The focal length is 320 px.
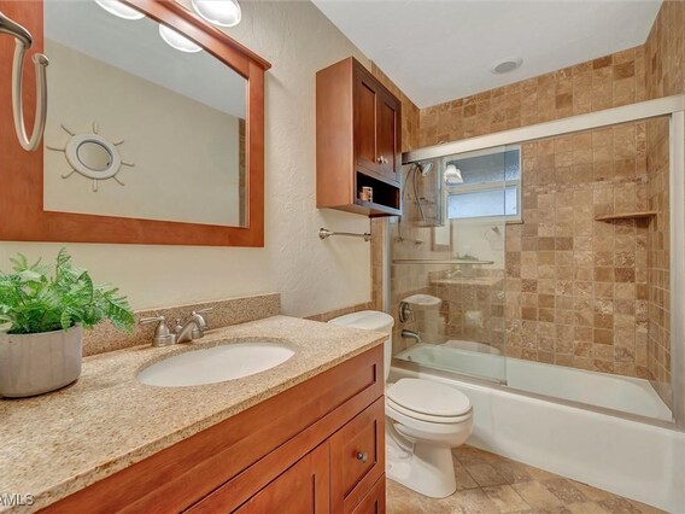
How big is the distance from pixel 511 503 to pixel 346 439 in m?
1.10

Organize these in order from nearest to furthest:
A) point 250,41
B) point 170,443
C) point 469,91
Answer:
point 170,443 < point 250,41 < point 469,91

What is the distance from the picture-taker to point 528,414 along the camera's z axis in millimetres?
1722

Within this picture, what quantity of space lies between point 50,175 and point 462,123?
2.72 m

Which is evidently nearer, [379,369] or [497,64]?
[379,369]

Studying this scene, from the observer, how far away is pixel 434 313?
2446 mm

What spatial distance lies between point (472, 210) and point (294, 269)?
4.70 feet

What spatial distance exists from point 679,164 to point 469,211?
103 cm

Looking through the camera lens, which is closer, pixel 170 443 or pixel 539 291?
pixel 170 443

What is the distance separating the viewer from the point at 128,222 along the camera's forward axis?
3.17ft

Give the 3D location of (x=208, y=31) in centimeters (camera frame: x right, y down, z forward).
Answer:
(-51, -84, 118)

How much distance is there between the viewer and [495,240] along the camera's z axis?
222 cm

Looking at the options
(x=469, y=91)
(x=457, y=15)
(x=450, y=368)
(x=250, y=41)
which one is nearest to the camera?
(x=250, y=41)

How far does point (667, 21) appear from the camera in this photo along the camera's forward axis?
165 cm

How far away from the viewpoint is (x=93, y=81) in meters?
0.91

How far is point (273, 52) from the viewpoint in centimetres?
145

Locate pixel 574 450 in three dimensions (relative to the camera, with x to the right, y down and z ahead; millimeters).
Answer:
(1156, 964, 1607)

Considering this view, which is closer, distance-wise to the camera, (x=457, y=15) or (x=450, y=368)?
(x=457, y=15)

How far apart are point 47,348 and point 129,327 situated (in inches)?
5.5

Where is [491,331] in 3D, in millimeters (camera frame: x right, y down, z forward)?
(1044, 520, 2254)

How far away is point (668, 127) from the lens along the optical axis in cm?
155

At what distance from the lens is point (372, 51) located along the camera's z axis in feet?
6.77

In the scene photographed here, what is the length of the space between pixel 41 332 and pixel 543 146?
2897 mm
